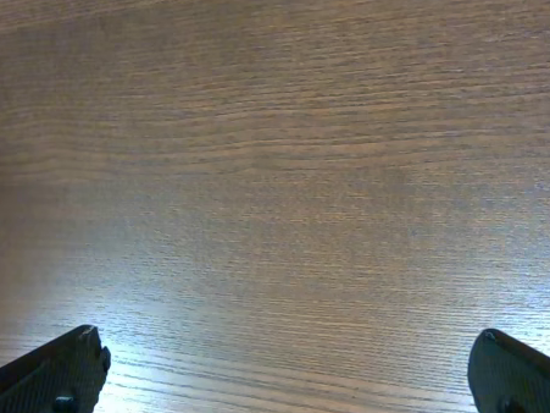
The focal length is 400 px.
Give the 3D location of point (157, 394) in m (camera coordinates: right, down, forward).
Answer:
(-0.090, 0.144, 0.306)

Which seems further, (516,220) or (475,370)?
(516,220)

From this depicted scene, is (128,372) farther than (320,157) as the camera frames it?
Yes

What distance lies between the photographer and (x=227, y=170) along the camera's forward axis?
254 mm

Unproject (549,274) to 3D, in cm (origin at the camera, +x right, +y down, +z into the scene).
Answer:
(15.0, 3.7, 21.1)

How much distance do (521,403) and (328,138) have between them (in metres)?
0.175

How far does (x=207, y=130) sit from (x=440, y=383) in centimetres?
21.4

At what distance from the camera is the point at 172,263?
0.917 ft

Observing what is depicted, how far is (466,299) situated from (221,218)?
0.158 m

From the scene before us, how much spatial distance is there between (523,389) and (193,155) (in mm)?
221

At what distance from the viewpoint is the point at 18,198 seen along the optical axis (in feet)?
1.013

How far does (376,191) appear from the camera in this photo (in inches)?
9.03

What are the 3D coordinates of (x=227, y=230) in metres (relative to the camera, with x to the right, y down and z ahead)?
(-0.031, 0.016, 0.262)

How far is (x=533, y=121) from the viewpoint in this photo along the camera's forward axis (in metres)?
0.199

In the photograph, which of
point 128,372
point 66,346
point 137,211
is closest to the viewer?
point 66,346

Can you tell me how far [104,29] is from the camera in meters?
0.260

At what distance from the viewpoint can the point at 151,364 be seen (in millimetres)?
302

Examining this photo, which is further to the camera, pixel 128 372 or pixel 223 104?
pixel 128 372

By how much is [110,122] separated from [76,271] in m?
0.119

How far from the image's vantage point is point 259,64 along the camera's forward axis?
235 mm

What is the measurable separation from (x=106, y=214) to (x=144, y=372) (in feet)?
0.407

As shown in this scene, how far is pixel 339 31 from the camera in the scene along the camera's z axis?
0.716ft

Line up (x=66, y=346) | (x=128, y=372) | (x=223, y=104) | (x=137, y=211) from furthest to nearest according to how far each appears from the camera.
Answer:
1. (x=128, y=372)
2. (x=137, y=211)
3. (x=223, y=104)
4. (x=66, y=346)
